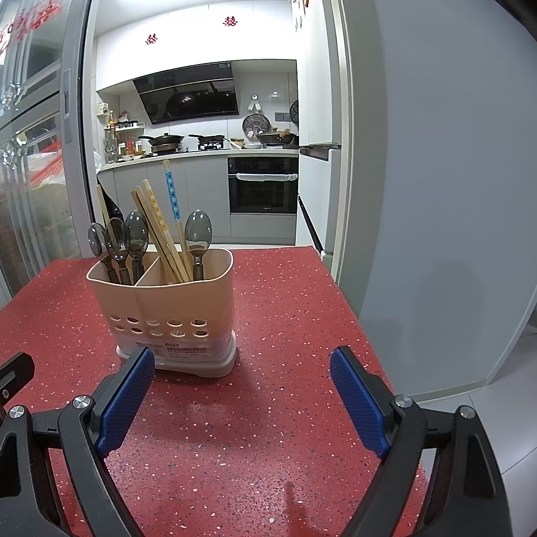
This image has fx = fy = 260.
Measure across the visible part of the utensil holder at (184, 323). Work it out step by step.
Physical size ≈ 13.1 cm
Edge pixels: (159, 258), (164, 369)
Size in the image = √((164 − 159)² + (369 − 258)²) = 111 px
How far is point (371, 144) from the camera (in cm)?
36.3
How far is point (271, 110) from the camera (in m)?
1.92
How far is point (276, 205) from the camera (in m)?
1.89
